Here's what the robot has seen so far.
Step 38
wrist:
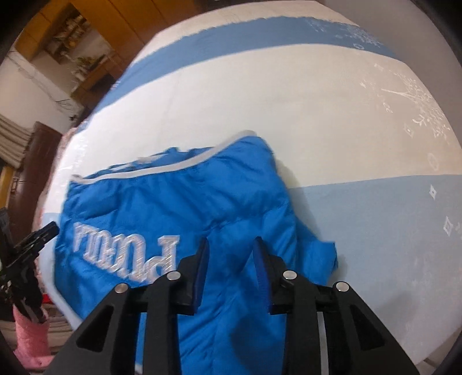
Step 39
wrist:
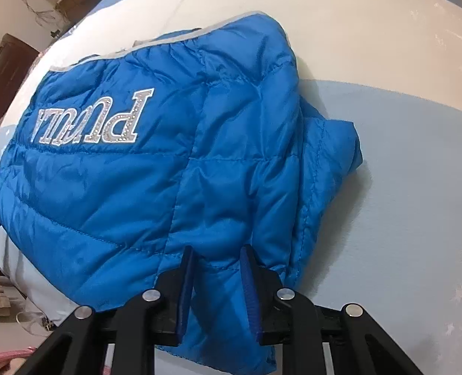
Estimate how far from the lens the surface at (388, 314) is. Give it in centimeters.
11.1 cm
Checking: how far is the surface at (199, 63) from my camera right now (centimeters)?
16.1 cm
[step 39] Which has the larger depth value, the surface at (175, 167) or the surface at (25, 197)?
The surface at (25, 197)
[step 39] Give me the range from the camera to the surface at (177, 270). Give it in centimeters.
9.2 cm
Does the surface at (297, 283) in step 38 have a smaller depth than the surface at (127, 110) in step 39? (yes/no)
Yes
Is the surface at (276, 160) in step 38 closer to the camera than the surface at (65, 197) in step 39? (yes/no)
No
